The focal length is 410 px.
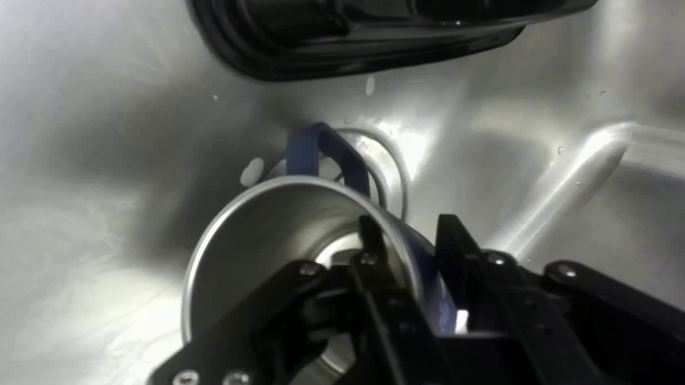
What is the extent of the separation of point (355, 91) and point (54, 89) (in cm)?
12.3

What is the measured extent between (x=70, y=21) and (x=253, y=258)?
0.113 metres

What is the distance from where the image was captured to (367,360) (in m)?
0.089

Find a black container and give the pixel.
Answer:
(338, 36)

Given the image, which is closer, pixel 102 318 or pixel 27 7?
pixel 27 7

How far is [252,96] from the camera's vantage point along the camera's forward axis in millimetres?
166

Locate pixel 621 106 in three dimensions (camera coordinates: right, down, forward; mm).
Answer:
(229, -71, 341)

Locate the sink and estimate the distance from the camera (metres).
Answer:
[119, 157], 0.141 metres

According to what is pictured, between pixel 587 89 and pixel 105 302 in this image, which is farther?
pixel 587 89

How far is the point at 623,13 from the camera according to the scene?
0.931ft

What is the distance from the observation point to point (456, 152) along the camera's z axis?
10.62 inches

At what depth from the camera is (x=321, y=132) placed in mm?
189

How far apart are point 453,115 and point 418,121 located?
0.030 metres

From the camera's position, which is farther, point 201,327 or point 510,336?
point 201,327

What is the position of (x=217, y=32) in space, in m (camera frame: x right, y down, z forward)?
(-0.043, -0.055, 0.140)

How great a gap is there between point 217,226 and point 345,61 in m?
0.088

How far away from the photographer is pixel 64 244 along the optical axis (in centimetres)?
14.1

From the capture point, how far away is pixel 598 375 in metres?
0.074

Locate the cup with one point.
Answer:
(242,258)

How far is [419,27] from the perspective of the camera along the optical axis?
146 mm
